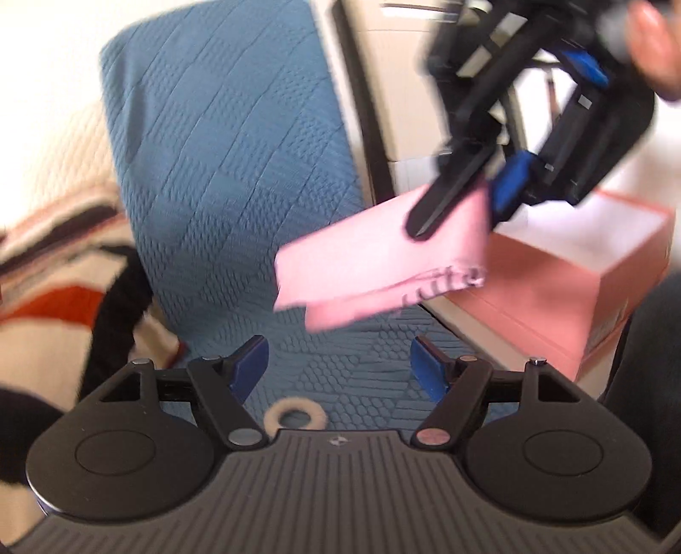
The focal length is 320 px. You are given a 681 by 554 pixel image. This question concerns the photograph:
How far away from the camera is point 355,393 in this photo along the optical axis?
1.021ft

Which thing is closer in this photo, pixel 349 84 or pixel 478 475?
pixel 478 475

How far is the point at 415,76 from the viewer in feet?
1.554

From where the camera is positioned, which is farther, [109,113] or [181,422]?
[109,113]

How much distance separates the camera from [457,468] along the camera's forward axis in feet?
0.156

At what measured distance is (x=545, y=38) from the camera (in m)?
0.090

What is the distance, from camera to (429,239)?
152mm

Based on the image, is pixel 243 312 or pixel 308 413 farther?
pixel 243 312

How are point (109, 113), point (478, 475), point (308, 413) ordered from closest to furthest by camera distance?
point (478, 475) < point (308, 413) < point (109, 113)

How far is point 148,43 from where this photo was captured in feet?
1.091

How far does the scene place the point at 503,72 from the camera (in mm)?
104

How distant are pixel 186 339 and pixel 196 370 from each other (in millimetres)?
432

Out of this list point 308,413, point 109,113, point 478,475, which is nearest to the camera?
point 478,475

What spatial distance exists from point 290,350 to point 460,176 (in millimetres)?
330

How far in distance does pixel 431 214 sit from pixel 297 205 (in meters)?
0.355

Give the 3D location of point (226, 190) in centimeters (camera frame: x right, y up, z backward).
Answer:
(-17.5, 11.4, -44.0)

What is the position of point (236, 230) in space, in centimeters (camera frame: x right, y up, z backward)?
(-16.3, 5.5, -46.3)

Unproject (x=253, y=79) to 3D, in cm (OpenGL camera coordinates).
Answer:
(-13.7, 28.2, -40.5)

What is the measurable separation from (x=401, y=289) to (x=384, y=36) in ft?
1.651

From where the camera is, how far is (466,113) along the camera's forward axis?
119mm

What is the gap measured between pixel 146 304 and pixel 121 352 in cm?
11.0

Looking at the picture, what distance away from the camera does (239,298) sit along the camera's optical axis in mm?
491

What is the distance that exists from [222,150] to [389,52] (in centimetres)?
32.7
